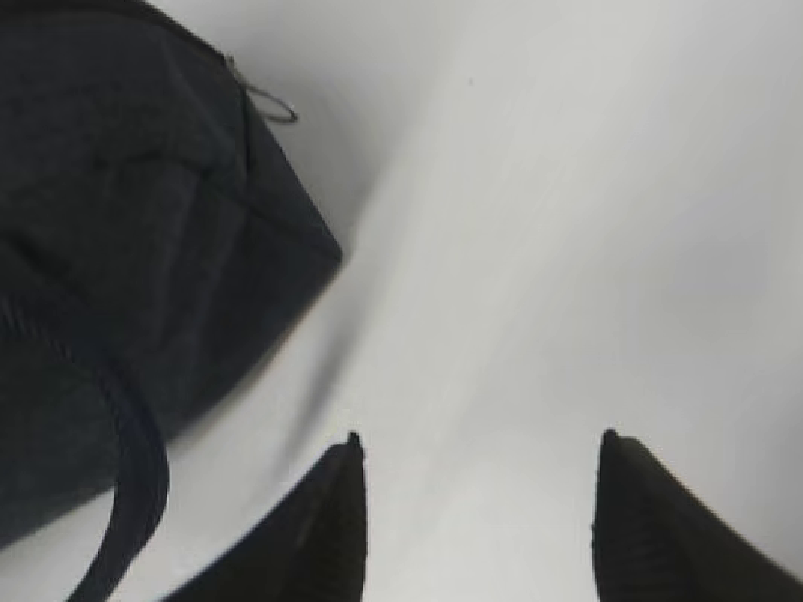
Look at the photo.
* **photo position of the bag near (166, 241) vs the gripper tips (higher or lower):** higher
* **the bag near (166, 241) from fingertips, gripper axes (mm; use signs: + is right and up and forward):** -93, +4, +123
